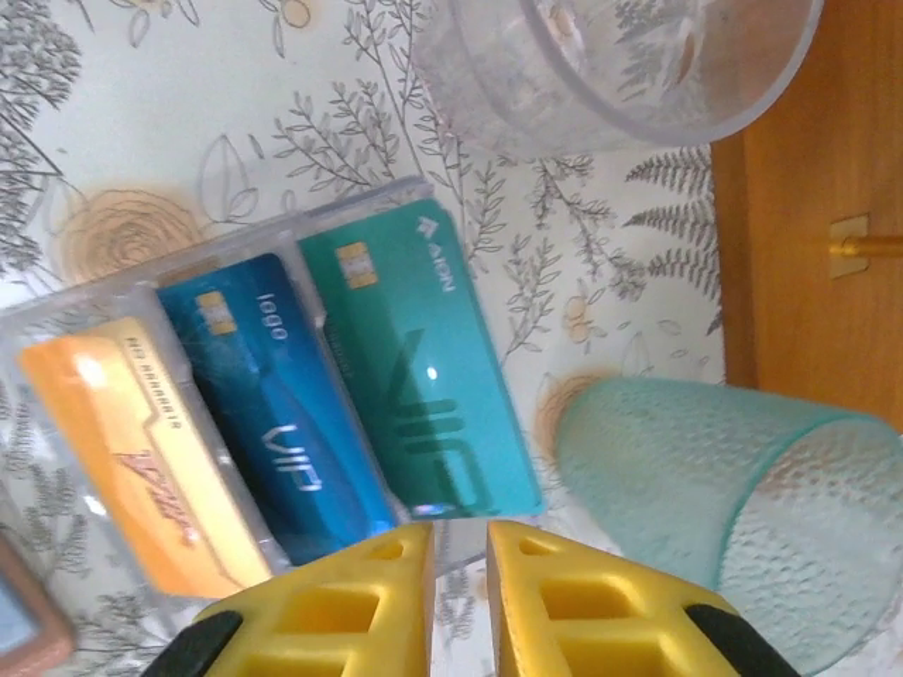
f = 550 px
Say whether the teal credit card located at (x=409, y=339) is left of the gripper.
yep
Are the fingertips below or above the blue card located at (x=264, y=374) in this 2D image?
In the 2D image, the fingertips are below the blue card located at (x=264, y=374).
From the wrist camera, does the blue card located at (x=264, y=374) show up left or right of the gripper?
It's left for the blue card located at (x=264, y=374).
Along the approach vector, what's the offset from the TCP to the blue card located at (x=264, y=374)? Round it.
The blue card located at (x=264, y=374): 5 cm.
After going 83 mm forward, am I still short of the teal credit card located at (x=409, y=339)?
nope
